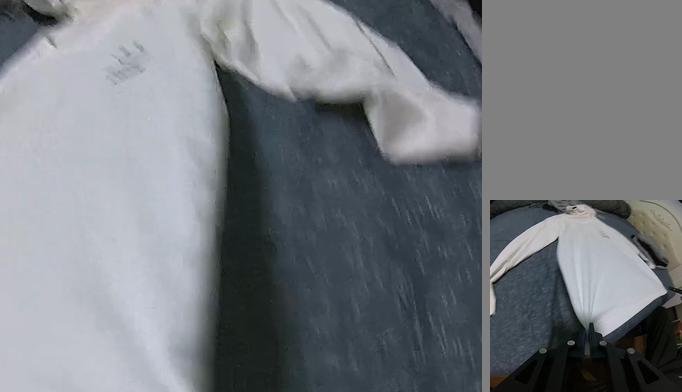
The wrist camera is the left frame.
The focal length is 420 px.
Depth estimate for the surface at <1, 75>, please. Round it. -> 66 cm from the camera.
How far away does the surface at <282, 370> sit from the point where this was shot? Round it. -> Close to 21 cm.
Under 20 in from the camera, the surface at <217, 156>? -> Yep
